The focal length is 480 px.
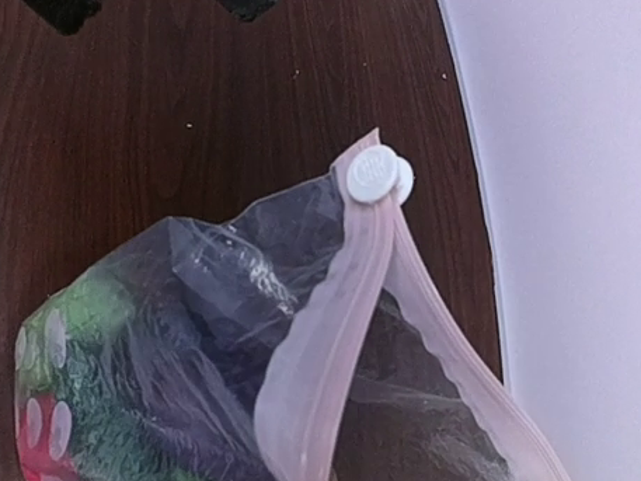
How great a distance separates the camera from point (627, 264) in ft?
1.590

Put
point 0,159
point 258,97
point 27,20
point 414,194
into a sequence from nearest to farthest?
point 0,159
point 27,20
point 258,97
point 414,194

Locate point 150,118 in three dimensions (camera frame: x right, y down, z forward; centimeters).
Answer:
(-15.1, -11.1, 40.0)

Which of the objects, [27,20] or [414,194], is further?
[414,194]

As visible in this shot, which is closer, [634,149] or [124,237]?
[124,237]

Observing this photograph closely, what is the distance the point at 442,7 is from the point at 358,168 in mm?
742

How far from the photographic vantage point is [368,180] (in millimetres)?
118

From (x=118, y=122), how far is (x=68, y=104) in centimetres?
4.9

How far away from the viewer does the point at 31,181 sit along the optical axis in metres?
0.331

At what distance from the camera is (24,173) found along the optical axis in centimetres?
32.8

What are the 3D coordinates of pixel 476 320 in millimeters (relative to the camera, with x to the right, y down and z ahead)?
(198, 100, 579)

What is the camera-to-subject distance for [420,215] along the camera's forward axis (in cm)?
56.1

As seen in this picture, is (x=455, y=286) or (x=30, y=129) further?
(x=455, y=286)

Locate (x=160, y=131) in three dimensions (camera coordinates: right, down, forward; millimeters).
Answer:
(-143, -99, 404)

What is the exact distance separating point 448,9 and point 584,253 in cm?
47.1

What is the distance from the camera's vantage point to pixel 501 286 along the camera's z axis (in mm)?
628

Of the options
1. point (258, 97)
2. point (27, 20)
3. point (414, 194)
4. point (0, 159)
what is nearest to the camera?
point (0, 159)

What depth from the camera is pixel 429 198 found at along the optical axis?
57.8 cm

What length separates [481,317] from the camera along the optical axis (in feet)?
1.925

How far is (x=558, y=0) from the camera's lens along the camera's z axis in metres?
0.569

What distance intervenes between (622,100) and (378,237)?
0.563m

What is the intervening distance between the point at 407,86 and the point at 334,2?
0.149 m

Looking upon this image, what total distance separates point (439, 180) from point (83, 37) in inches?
17.61
